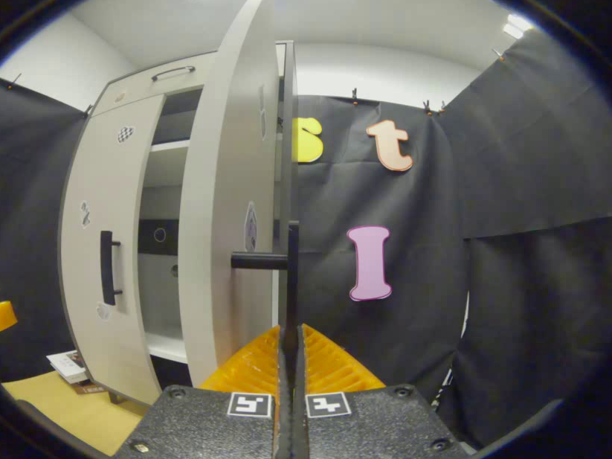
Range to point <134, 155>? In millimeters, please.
335 mm
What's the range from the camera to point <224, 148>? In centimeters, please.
10.0 cm
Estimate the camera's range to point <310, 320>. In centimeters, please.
83.3 cm
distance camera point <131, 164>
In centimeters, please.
33.4 cm
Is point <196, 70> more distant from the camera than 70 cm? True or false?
False
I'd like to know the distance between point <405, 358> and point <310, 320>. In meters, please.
0.464 m
